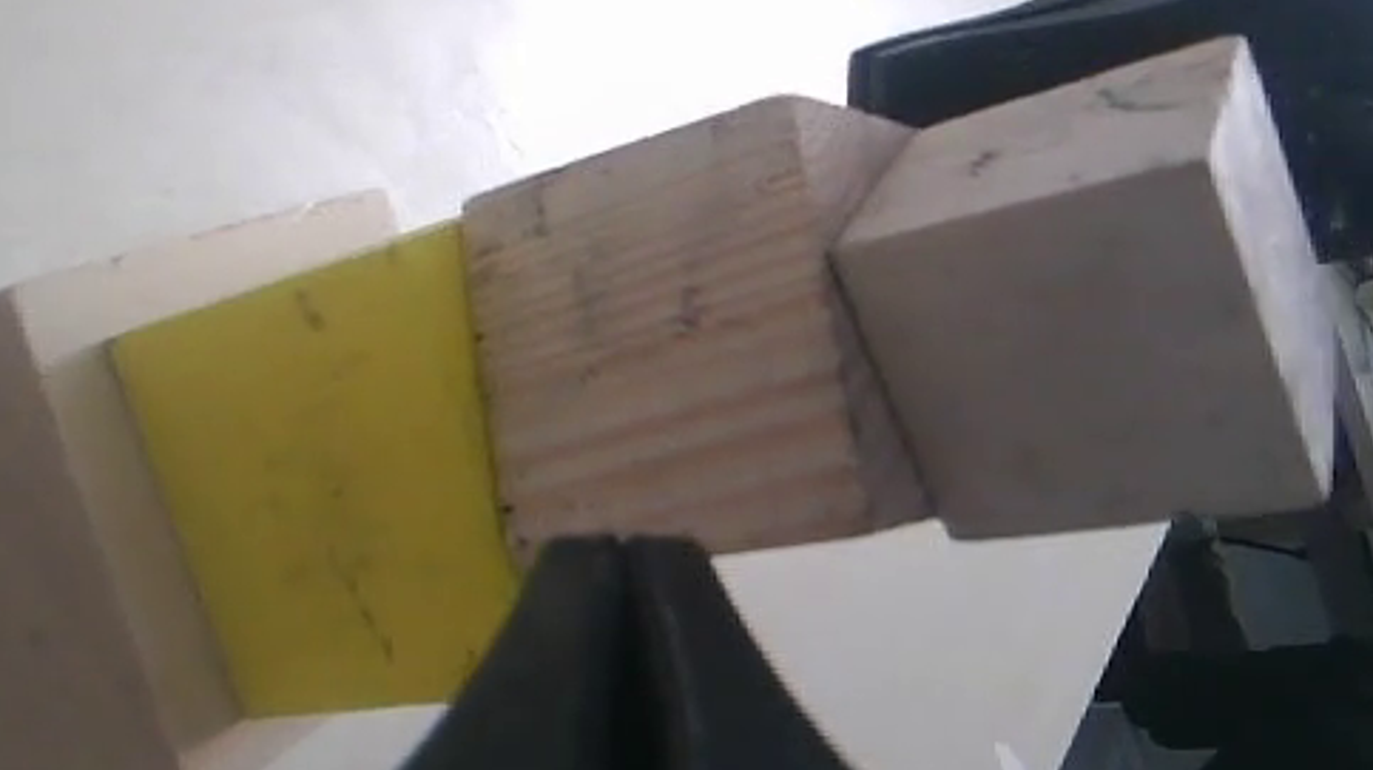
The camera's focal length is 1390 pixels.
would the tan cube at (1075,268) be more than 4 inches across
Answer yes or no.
No
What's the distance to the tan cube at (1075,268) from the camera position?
137 millimeters
